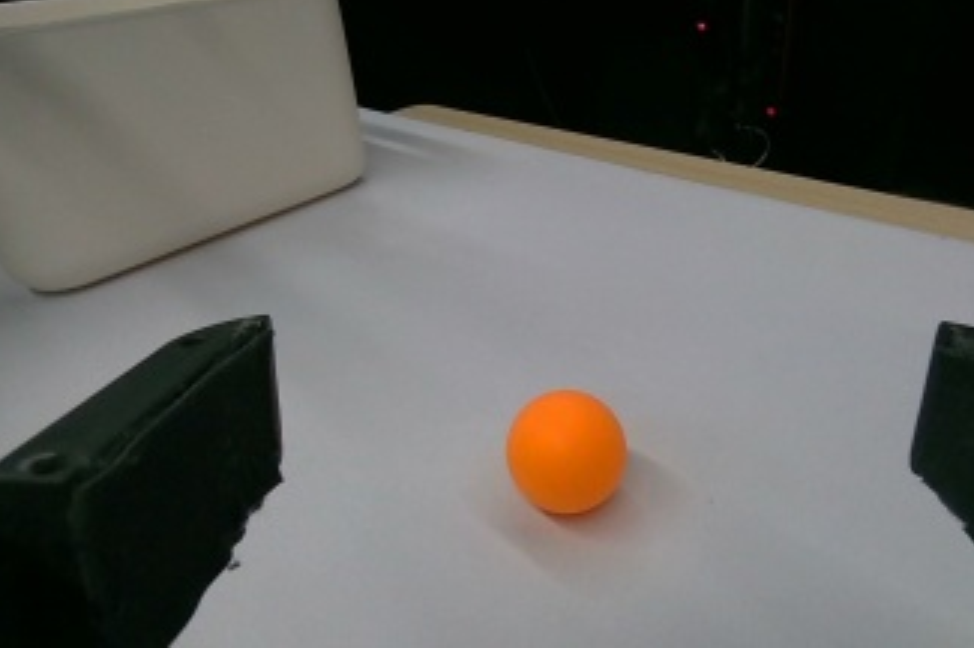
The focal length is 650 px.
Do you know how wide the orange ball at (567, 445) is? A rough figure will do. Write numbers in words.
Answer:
four centimetres
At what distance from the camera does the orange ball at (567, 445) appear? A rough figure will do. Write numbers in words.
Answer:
twenty centimetres
